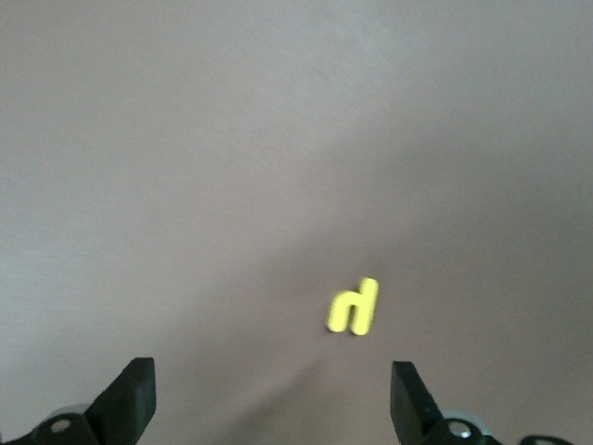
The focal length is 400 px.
What's the depth to the point at <538, 358>?
[a] 0.258 metres
[b] 0.432 metres
-> [a] 0.258 metres
Give the depth of the point at <567, 424> relative to the camera.
[a] 0.100 metres
[b] 0.062 metres
[c] 0.263 metres
[d] 0.163 metres
-> [c] 0.263 metres
Does the point at <365, 146> lie beyond 0.4 metres of the camera?
[a] Yes
[b] No
-> [b] No
From the point at <567, 424>, how far is the point at <228, 385>?
[a] 0.427 metres
[b] 0.228 metres
[c] 0.121 metres
[d] 0.065 metres
-> [b] 0.228 metres
Give me the range from the camera to the point at <358, 58>.
[a] 0.112 metres
[b] 1.021 metres
[c] 0.488 metres
[d] 0.233 metres
-> [d] 0.233 metres
For my depth test, please say which of the point at <107, 83> and the point at <541, 194> is the farther object.
[a] the point at <107, 83>
[b] the point at <541, 194>
-> [b] the point at <541, 194>
